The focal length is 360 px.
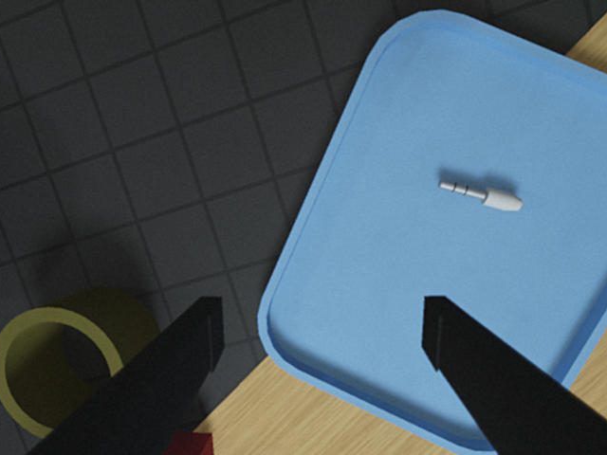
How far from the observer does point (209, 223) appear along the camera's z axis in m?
0.266

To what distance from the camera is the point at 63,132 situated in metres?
0.271

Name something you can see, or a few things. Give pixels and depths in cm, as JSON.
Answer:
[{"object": "tray", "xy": [428, 239], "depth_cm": 24.3}, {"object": "plug", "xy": [485, 195], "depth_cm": 22.7}]

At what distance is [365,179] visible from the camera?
24.4 centimetres

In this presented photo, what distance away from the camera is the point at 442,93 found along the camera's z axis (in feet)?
0.757

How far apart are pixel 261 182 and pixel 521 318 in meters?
0.201

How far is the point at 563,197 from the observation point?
229 millimetres

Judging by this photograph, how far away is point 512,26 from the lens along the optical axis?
224 millimetres

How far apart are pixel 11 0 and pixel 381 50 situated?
265mm

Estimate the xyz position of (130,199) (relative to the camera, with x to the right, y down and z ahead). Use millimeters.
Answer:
(-128, -21, 271)

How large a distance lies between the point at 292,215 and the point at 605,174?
0.663 feet

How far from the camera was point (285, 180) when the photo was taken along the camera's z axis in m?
0.255

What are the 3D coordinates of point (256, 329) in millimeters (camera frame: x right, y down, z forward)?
(-35, 76, 271)

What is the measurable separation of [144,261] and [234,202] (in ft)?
0.275

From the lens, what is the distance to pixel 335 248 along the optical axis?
0.828ft
